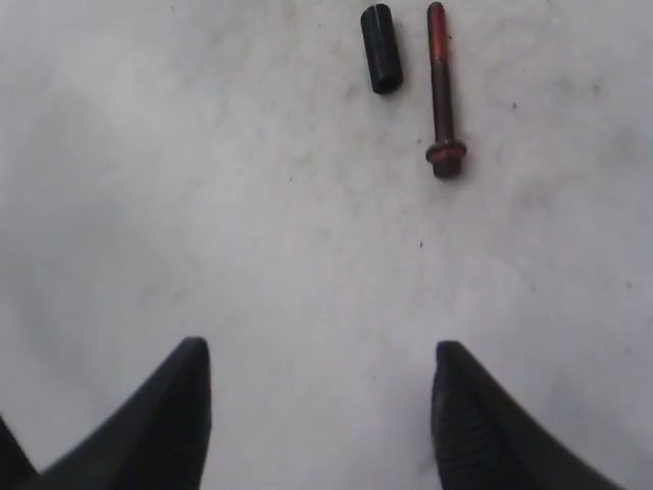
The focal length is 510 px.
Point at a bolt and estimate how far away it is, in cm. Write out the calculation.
Position in the image: (445, 155)
Edges: (445, 178), (447, 35)
Size in the image = √((447 − 445)² + (178 − 35)²) = 143 px
True size ≈ 6.6 cm
Distance = focal length × true size ÷ size in the image = 510 × 6.6 ÷ 143 = 23.5 cm
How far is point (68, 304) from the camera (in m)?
0.287
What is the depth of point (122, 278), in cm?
27.6
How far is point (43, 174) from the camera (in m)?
0.308
